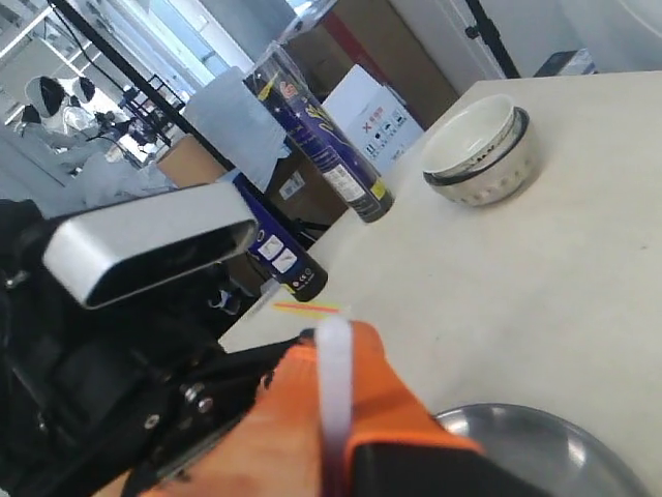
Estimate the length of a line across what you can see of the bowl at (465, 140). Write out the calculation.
Actual size ≈ 11.9 cm
Opposite edges: (429, 172), (512, 101)
Apparent size = sqrt((512 - 429)^2 + (172 - 101)^2) = 109 px
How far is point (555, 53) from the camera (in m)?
1.15
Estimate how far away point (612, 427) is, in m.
0.34
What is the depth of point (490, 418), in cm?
38.6
